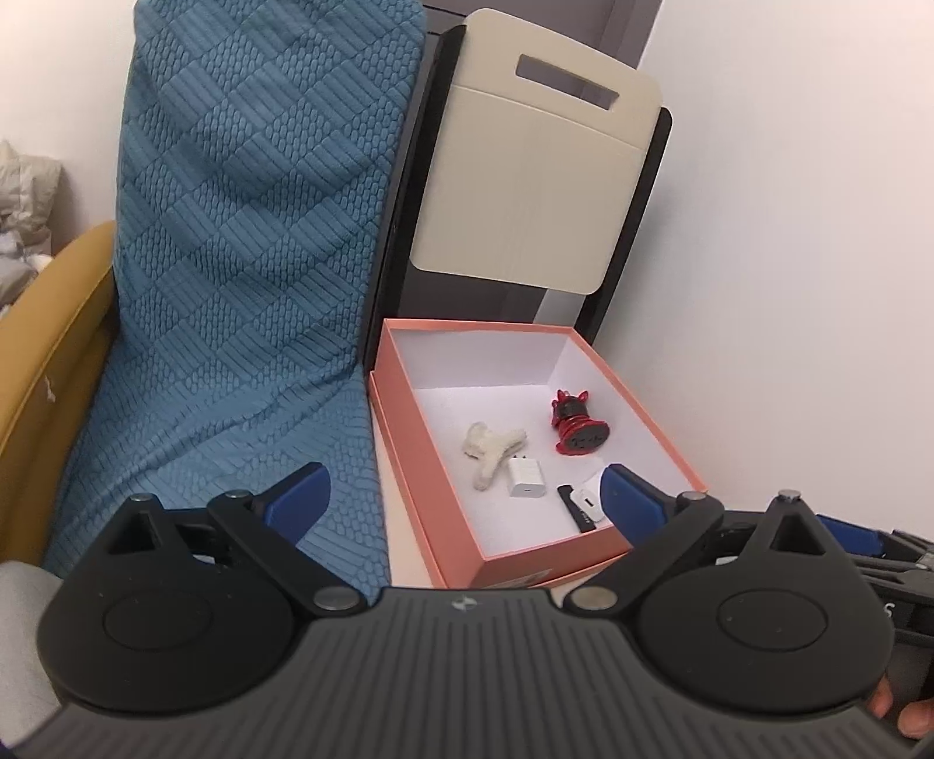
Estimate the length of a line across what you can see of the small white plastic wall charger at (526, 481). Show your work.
Actual size: about 5.3 cm
Edge pixels: (524, 457), (528, 497)
Apparent size = sqrt((528 - 524)^2 + (497 - 457)^2) = 40 px
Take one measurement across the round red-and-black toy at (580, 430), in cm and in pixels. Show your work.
Actual size: about 8.8 cm
Edge pixels: (580, 393), (580, 454)
Apparent size = 454 - 393 = 61 px
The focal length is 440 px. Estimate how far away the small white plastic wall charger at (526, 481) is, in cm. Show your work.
Distance = focal length * actual size / apparent size = 440 * 5.3 / 40 = 58.3 cm
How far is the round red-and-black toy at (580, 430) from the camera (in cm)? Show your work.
Distance = focal length * actual size / apparent size = 440 * 8.8 / 61 = 63.5 cm
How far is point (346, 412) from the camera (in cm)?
57.9
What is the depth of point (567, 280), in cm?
65.6
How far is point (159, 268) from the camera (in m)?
0.467
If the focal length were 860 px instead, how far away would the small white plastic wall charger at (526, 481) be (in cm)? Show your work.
Distance = focal length * actual size / apparent size = 860 * 5.3 / 40 = 114.0 cm
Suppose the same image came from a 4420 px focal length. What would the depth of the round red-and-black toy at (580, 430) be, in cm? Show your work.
Distance = focal length * actual size / apparent size = 4420 * 8.8 / 61 = 637.6 cm
